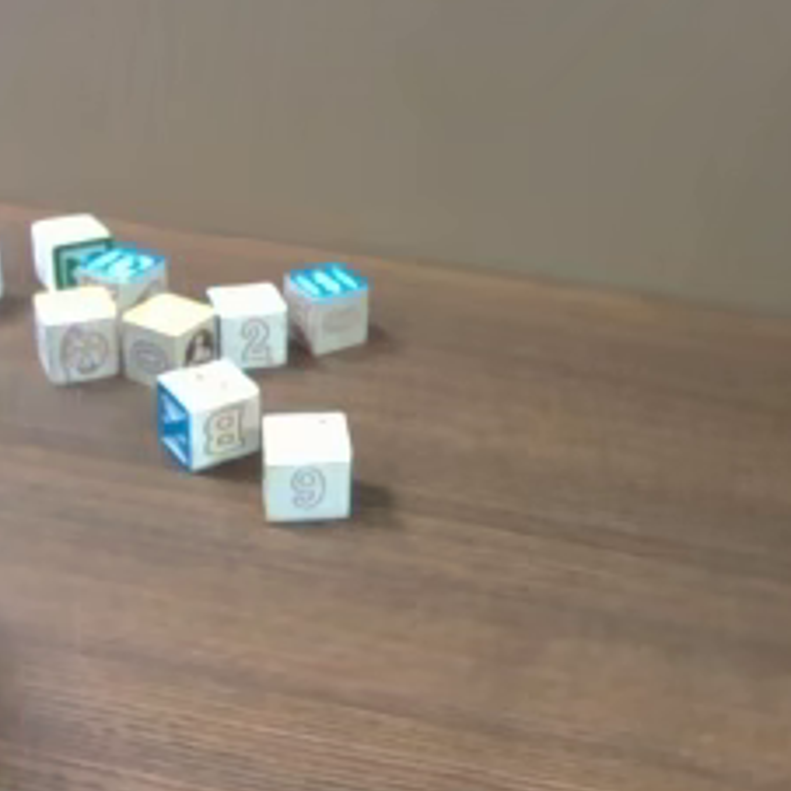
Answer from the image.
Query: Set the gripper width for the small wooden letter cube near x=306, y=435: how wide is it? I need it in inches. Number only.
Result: 1.2
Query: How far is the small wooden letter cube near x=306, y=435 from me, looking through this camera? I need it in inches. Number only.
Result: 16.4
